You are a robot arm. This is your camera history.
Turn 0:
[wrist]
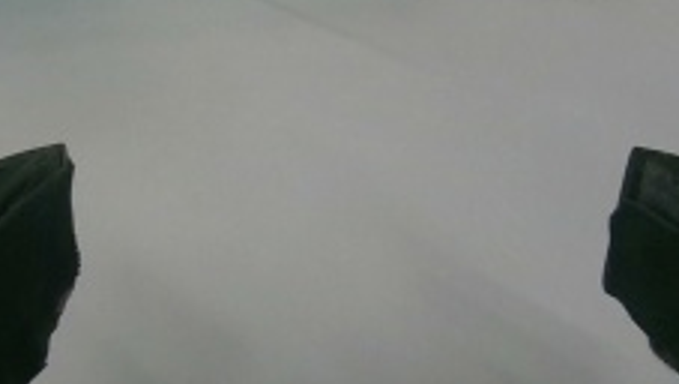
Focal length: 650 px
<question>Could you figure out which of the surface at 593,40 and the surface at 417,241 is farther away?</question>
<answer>Checking the surface at 593,40 against the surface at 417,241, the farther from the camera turns out to be the surface at 593,40.</answer>
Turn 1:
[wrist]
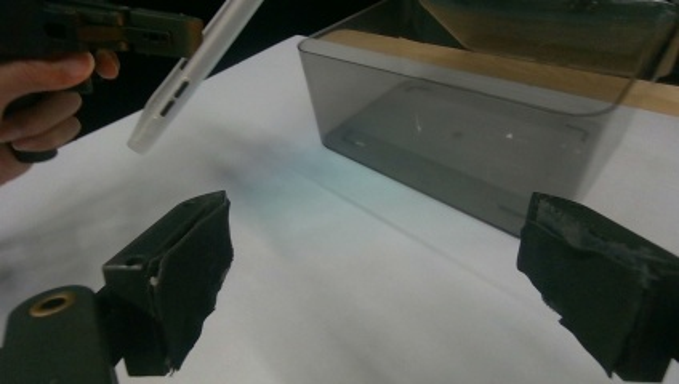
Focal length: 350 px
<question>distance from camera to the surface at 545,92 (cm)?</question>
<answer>The estimated depth of the surface at 545,92 from the camera is 35.2 centimetres.</answer>
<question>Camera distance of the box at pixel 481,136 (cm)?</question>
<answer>From the lens, the box at pixel 481,136 is about 20.7 centimetres away.</answer>
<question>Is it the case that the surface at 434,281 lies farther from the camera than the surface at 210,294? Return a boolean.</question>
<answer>true</answer>
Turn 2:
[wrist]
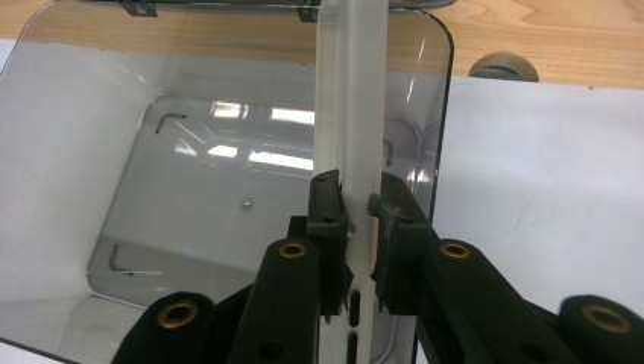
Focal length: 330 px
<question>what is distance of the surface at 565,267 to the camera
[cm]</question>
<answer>The surface at 565,267 appears at a camera distance of 19.1 centimetres.</answer>
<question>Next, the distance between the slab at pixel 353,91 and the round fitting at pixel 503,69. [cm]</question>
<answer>The distance of the slab at pixel 353,91 from the round fitting at pixel 503,69 is about 22.4 centimetres.</answer>
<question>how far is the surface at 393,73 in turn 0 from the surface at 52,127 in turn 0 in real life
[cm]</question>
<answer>The distance separating the surface at 52,127 in turn 0 and the surface at 393,73 in turn 0 is roughly 12.0 centimetres.</answer>
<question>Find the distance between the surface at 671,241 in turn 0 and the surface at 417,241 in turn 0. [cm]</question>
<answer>distance from the surface at 671,241 in turn 0 to the surface at 417,241 in turn 0 is roughly 10.4 centimetres</answer>
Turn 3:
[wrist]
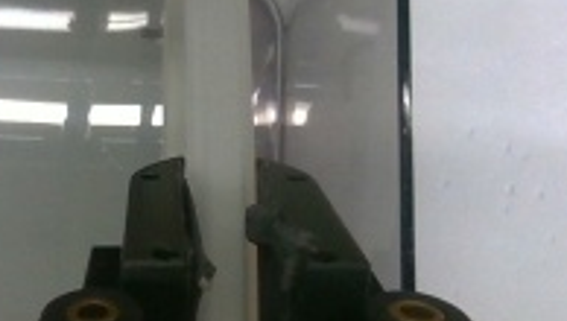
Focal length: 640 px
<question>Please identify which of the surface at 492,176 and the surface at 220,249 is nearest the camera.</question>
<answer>Out of the surface at 492,176 and the surface at 220,249, closest to the camera is the surface at 220,249.</answer>
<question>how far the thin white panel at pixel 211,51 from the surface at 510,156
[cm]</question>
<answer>From the thin white panel at pixel 211,51 to the surface at 510,156 it is 12.3 centimetres.</answer>
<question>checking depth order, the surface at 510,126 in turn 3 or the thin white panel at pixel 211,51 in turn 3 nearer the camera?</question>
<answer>From the camera's viewpoint, the closer of the surface at 510,126 in turn 3 and the thin white panel at pixel 211,51 in turn 3 is the thin white panel at pixel 211,51 in turn 3.</answer>
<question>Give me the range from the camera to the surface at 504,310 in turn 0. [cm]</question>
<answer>The distance between the camera and the surface at 504,310 in turn 0 comes out to 17.5 centimetres.</answer>
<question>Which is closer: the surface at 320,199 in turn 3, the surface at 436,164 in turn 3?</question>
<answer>The nearer to the camera, of the surface at 320,199 in turn 3 and the surface at 436,164 in turn 3, is the surface at 320,199 in turn 3.</answer>
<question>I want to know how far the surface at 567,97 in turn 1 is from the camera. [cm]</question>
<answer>From the lens, the surface at 567,97 in turn 1 is about 33.8 centimetres away.</answer>
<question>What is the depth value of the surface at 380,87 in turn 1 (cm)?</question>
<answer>The range from the camera to the surface at 380,87 in turn 1 is 24.2 centimetres.</answer>
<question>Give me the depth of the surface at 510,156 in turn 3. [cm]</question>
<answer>The distance between the camera and the surface at 510,156 in turn 3 comes out to 19.3 centimetres.</answer>
